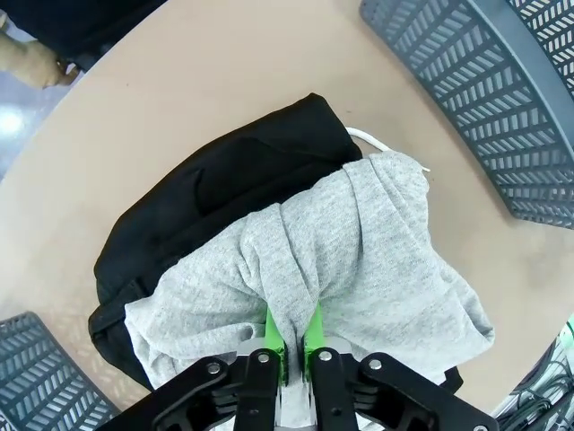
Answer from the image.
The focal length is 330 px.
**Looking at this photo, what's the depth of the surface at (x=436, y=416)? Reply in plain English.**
Measured from the camera, the surface at (x=436, y=416) is 2.8 inches away.

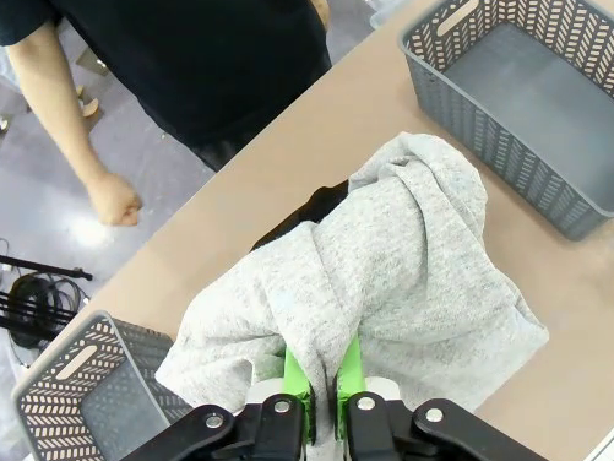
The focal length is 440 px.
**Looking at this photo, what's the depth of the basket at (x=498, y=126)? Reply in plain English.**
Measured from the camera, the basket at (x=498, y=126) is 15.9 inches away.

